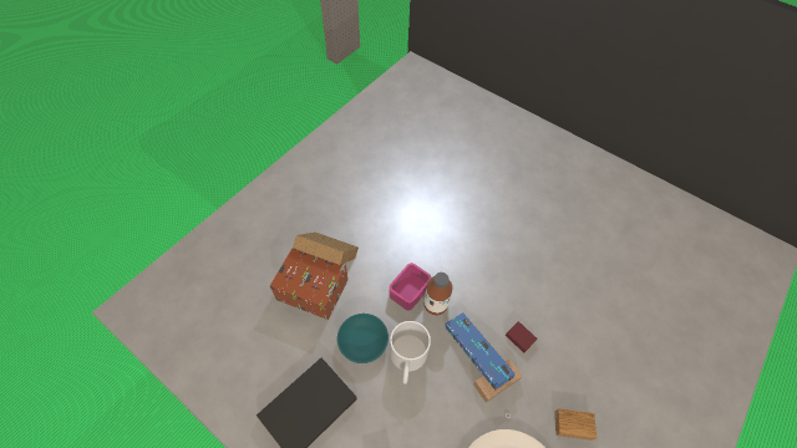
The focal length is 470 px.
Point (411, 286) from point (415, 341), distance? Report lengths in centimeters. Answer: 12.9 cm
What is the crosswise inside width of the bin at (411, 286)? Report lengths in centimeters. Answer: 5.5 cm
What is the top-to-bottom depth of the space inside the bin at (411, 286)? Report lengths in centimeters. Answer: 3.8 cm
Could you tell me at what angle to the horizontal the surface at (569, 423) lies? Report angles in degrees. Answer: 0 deg
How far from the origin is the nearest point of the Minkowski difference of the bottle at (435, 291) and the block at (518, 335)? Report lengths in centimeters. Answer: 13.8 cm
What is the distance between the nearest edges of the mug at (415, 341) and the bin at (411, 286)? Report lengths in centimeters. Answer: 5.5 cm
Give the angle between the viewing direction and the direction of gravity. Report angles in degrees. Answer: 33 deg
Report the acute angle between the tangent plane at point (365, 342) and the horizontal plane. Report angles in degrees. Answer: 0 deg
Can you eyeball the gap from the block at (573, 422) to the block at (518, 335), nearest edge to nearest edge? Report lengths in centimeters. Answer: 12.6 cm
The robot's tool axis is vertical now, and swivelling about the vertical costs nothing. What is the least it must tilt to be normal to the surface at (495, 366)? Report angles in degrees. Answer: 12 deg
